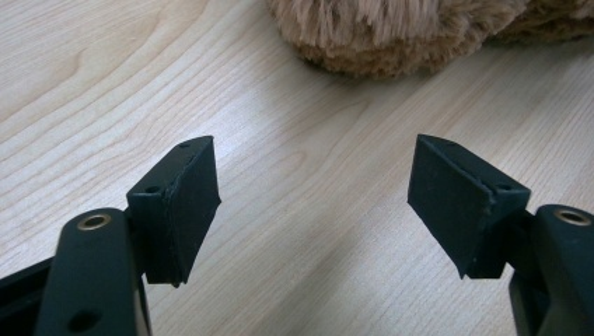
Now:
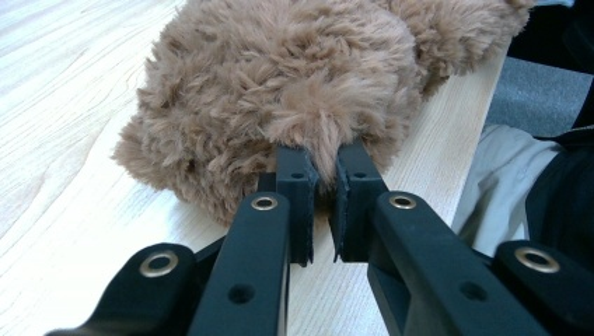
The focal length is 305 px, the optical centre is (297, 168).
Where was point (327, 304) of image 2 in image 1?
hidden
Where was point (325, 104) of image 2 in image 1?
out of view
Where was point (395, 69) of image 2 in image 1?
out of view
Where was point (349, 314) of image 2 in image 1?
hidden
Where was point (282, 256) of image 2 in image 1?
on the gripper
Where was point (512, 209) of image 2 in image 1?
out of view
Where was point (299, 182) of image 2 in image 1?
on the gripper
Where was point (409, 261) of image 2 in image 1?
on the gripper
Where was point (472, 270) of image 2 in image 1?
on the gripper
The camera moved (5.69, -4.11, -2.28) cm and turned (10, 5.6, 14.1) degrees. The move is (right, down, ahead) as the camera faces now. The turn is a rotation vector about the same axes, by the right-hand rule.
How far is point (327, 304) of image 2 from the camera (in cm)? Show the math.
Match in image 1: hidden, so can't triangulate
Depth by eye ≈ 16.6 cm
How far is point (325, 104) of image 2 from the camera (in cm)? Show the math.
Match in image 1: out of view, so can't triangulate
Depth by eye ≈ 10.0 cm
